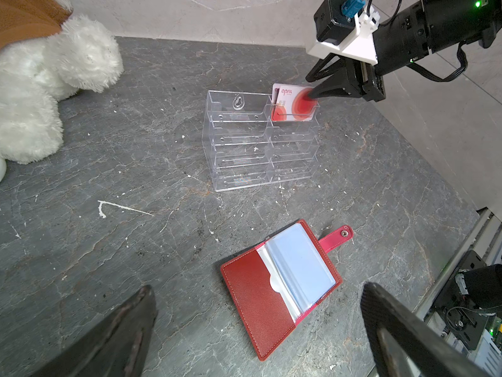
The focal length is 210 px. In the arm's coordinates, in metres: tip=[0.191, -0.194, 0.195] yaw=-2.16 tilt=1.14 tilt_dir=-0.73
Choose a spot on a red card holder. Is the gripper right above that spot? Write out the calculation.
Red card holder: pixel (262, 309)
Spot straight below the gripper: (210, 332)
Error right in the picture ≈ 0.059 m
Error up in the picture ≈ 0.021 m
Picture right, in the arm's axes = (cos(yaw), sin(yaw)) = (cos(-2.16), sin(-2.16)) = (-0.556, -0.831)
Picture up, in the arm's axes = (-sin(yaw), cos(yaw)) = (0.831, -0.556)
Move = error right × picture right + error up × picture up = 0.059 × (-0.556, -0.831) + 0.021 × (0.831, -0.556) = (-0.015, -0.061) m
Target = tip + move = (0.191, -0.194) + (-0.015, -0.061) = (0.176, -0.255) m
Distance to move = √((-0.015)² + (-0.061)²) = 0.063 m
Lined up (within 0.02 m)? 0.063 ≥ 0.02, so no
